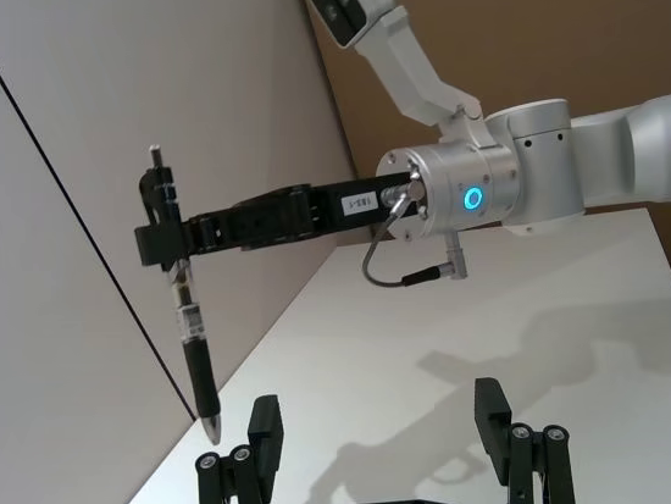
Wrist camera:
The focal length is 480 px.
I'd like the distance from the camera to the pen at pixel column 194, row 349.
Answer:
Roughly 234 millimeters
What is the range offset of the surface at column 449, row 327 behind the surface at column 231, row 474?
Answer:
Roughly 409 millimeters
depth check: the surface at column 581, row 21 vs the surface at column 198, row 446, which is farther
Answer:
The surface at column 581, row 21
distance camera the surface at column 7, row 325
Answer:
Roughly 395 millimeters
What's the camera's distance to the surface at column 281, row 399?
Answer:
Roughly 546 millimeters
